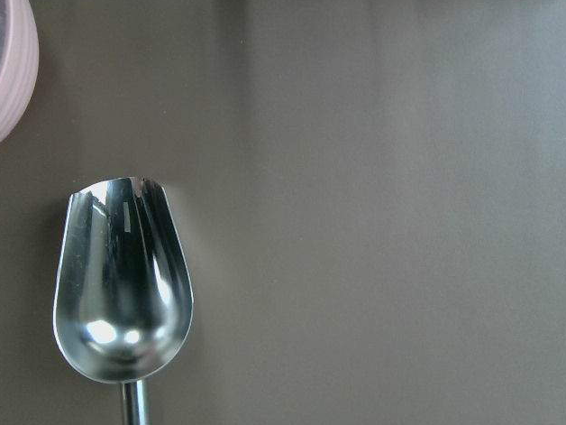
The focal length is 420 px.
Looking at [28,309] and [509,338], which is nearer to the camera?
[28,309]

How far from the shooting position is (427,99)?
340 millimetres

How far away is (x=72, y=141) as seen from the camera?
324mm

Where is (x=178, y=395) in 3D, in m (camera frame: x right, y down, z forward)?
(-0.082, 0.145, 0.331)

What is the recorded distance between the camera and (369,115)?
33.7 centimetres

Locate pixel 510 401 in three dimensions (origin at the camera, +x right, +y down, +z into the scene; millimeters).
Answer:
(190, 157, 347)

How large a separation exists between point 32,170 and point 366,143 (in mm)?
263

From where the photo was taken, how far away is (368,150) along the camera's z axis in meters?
0.338

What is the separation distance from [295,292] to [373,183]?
0.357 ft

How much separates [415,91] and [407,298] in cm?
16.9

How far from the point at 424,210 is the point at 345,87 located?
119mm

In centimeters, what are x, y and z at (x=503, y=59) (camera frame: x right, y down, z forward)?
(18.2, -12.7, 34.3)

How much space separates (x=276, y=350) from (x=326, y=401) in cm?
5.8

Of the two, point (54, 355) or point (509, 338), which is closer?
point (54, 355)

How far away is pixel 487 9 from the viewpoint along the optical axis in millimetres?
342

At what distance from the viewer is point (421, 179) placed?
0.341 m

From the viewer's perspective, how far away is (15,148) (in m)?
0.322

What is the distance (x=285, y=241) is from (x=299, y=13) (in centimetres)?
18.3

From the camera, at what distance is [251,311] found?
333 millimetres

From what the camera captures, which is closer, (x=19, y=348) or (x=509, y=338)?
(x=19, y=348)

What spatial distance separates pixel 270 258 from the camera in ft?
1.096
